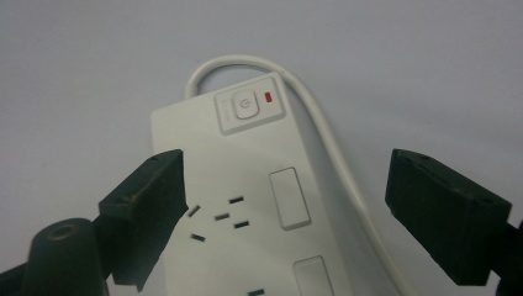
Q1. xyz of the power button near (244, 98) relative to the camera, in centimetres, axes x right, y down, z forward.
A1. -0.9, -2.9, 15.5

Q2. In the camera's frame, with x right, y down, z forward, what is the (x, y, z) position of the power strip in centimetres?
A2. -0.4, 4.7, 12.6

